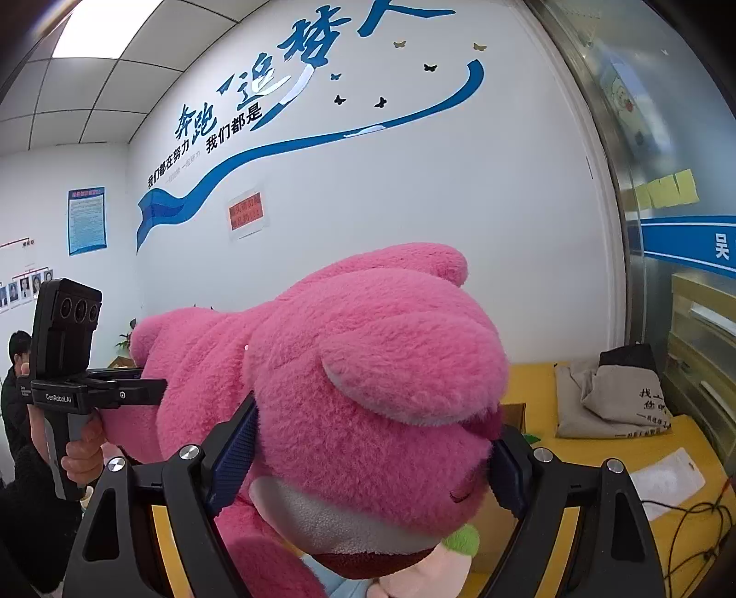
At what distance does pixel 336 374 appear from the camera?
0.268 ft

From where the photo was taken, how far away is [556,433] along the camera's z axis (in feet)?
1.452

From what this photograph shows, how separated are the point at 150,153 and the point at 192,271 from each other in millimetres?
1100

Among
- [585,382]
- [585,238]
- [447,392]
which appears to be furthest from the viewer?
[585,238]

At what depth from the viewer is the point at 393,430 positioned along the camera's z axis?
0.076 m

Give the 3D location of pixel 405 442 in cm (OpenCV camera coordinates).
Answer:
(1.2, 3.6, 7.5)

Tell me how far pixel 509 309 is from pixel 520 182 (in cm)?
38.9

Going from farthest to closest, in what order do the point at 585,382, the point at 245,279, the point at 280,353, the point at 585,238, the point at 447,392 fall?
1. the point at 245,279
2. the point at 585,238
3. the point at 585,382
4. the point at 280,353
5. the point at 447,392

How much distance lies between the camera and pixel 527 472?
0.062 metres

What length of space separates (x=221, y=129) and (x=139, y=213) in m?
1.075

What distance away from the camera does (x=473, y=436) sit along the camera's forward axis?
80mm

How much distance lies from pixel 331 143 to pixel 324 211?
254 millimetres

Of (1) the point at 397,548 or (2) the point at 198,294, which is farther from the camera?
(2) the point at 198,294

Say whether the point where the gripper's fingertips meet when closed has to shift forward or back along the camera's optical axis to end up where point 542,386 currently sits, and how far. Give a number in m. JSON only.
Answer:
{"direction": "forward", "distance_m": 0.506}

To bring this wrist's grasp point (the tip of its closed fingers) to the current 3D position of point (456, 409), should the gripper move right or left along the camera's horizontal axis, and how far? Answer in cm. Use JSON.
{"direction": "right", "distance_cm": 2.5}

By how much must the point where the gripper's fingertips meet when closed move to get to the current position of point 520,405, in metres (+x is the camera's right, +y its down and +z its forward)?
(0.315, 0.142, 0.353)

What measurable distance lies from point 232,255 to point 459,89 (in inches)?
44.64

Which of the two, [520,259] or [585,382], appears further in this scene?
[520,259]

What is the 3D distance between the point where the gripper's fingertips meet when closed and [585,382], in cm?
65.7

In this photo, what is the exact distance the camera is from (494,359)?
7.8 cm

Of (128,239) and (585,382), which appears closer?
(585,382)

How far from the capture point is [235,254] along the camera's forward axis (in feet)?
3.792

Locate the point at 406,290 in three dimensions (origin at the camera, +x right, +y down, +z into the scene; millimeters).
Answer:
(15, -9, 97)

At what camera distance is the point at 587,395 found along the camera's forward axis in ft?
1.464

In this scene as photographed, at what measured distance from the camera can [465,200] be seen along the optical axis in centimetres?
74.9

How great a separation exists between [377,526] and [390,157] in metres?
0.930

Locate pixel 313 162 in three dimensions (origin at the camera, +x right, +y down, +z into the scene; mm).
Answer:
(-180, -555, 902)
